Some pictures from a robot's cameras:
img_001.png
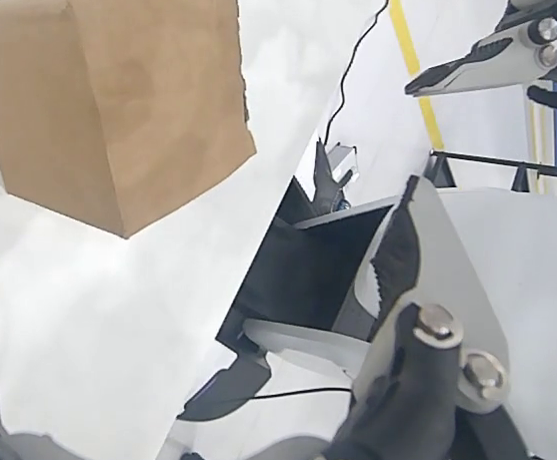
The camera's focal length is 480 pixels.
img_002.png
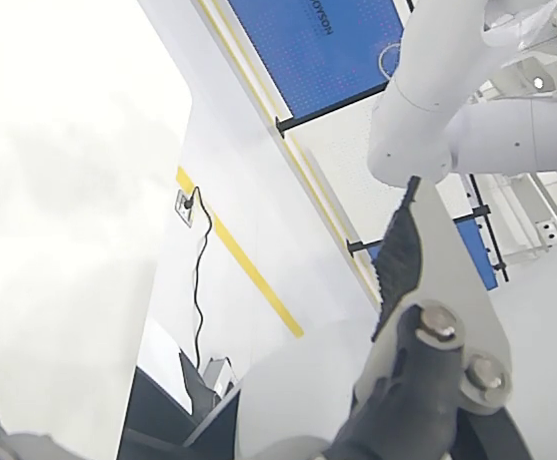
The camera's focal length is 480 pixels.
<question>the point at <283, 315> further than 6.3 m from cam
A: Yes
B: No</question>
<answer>B</answer>
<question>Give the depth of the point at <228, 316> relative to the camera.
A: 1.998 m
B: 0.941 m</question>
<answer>A</answer>
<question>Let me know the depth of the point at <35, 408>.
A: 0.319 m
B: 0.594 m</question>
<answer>A</answer>
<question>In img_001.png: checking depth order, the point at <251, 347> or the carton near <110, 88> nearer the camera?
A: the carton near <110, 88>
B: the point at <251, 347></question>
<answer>A</answer>
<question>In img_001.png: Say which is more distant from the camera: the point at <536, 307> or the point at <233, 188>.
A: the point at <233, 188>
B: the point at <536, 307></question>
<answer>B</answer>
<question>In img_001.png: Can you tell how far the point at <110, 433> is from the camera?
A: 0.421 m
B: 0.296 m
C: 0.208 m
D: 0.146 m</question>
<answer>B</answer>
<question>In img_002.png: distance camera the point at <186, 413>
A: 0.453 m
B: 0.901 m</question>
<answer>B</answer>
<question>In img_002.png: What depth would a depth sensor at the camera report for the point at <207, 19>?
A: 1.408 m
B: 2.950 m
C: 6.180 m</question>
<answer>B</answer>
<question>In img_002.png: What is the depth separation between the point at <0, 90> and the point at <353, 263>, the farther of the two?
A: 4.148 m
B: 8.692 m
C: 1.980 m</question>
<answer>A</answer>
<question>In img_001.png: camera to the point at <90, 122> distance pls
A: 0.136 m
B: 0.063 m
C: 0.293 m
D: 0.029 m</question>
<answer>A</answer>
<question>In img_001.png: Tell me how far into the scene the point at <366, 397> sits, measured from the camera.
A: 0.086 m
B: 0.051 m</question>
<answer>A</answer>
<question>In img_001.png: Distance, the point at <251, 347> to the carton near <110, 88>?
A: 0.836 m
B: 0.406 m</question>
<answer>A</answer>
